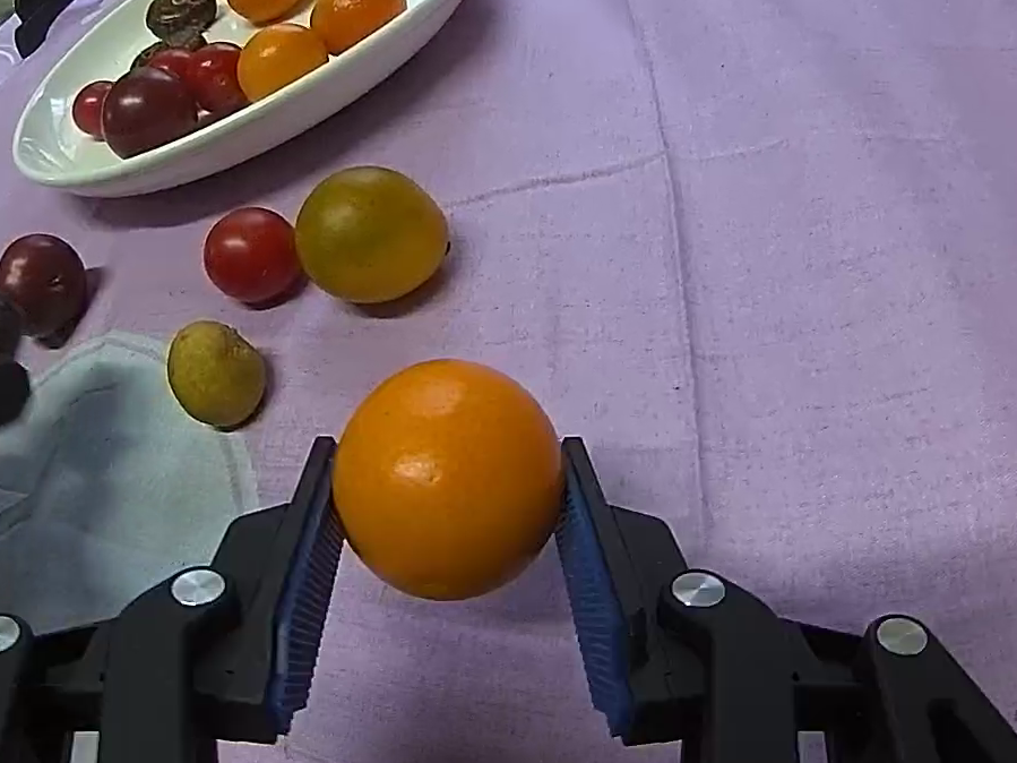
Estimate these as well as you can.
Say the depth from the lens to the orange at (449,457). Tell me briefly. The depth is 10 centimeters.
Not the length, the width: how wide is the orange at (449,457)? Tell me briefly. Something like 4 centimeters.
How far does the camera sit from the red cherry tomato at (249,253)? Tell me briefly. The depth is 21 centimeters.
